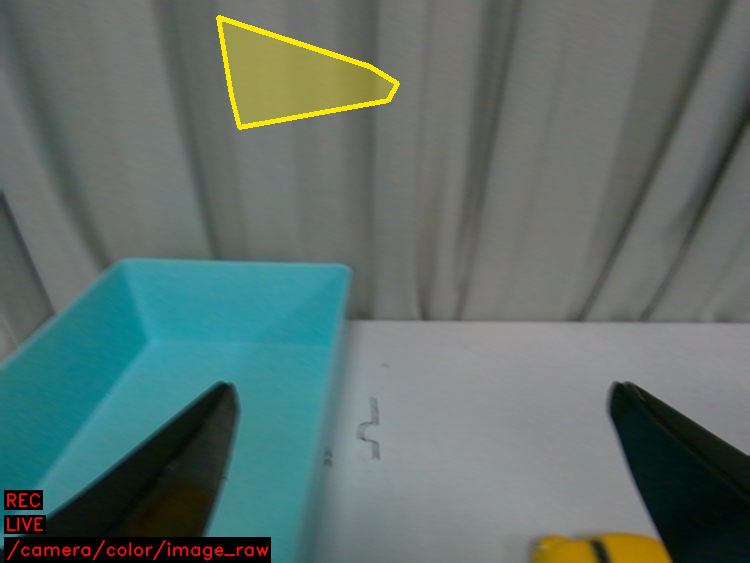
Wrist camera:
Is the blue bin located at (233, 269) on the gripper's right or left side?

left

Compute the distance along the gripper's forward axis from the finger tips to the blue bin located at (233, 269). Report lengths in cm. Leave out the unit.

35.0

